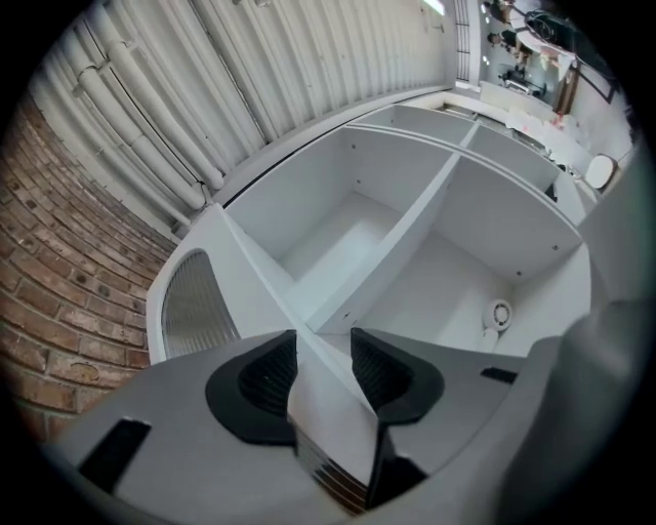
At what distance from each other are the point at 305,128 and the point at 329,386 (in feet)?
4.917

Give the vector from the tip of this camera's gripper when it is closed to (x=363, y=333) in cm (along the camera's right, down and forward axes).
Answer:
(1.5, -0.6, -2.1)

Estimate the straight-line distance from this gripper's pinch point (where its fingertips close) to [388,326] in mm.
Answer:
279

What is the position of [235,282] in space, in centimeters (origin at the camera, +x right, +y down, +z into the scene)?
(-10.9, 3.0, 17.0)

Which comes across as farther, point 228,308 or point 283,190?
point 283,190

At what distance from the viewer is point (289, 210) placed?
1.375ft

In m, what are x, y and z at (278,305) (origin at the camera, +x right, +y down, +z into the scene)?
(-0.047, 0.046, 0.145)

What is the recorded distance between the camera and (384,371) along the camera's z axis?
0.062 metres

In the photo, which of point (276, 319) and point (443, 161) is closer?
point (276, 319)

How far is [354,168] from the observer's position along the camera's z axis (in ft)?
1.528

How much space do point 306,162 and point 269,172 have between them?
0.352 feet

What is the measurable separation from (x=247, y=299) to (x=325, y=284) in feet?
0.940

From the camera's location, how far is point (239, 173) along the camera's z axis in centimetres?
91.6

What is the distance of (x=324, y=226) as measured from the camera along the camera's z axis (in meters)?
0.518

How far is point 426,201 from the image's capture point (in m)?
0.179

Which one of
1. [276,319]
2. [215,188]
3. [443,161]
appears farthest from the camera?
[215,188]

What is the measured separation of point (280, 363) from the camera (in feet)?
0.266

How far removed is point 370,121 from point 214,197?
1014 millimetres

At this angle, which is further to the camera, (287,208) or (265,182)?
(287,208)

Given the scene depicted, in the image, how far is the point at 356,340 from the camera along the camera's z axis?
92 millimetres

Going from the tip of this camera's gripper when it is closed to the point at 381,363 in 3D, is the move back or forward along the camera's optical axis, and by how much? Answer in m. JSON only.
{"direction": "back", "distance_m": 0.045}

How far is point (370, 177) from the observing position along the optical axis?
1.467 feet

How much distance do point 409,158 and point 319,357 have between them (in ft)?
1.369

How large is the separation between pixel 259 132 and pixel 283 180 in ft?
3.630

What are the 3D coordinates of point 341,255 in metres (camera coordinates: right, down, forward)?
(0.047, -0.007, 0.453)

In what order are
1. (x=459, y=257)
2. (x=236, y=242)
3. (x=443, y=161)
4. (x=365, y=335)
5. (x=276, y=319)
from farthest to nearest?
(x=459, y=257) > (x=443, y=161) > (x=236, y=242) > (x=276, y=319) > (x=365, y=335)

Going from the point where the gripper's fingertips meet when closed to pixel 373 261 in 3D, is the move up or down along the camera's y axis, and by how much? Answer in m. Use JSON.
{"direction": "up", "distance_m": 0.049}
